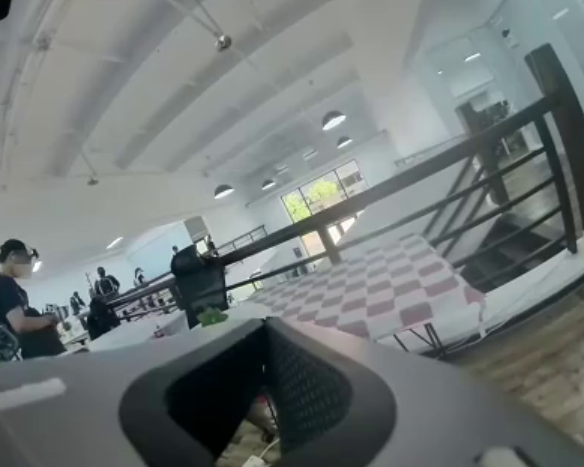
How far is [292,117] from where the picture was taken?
5695 mm

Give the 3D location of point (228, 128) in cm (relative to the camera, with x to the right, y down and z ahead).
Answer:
(-150.0, -254.3, 500.3)

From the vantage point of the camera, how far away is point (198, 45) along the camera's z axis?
8.770 ft

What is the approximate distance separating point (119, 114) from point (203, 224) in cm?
347.4

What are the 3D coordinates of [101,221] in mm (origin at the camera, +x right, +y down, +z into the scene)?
(-4330, -202, 4159)

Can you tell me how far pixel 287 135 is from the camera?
622.7 cm

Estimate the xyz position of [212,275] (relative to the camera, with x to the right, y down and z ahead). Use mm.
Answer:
(-533, 291, 1472)

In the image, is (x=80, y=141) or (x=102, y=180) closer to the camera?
(x=80, y=141)

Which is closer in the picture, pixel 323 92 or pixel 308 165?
pixel 323 92

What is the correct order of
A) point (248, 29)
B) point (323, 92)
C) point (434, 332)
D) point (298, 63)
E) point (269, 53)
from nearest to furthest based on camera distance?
1. point (434, 332)
2. point (248, 29)
3. point (269, 53)
4. point (298, 63)
5. point (323, 92)

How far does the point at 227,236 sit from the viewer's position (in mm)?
6082

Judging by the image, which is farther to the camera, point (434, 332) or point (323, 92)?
point (323, 92)

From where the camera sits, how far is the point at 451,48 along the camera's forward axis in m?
2.820

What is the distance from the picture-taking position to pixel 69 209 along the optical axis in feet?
11.826

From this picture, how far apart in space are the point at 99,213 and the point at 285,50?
535.4 centimetres

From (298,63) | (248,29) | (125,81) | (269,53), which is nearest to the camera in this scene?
(125,81)

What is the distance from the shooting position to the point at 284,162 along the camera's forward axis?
21.878 ft

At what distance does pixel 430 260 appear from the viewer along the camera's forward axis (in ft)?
2.612

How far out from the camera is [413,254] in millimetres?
922

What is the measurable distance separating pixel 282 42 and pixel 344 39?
1.531 meters

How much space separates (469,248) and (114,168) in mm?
6969

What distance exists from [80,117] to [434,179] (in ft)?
17.655

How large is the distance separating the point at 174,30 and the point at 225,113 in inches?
110.90
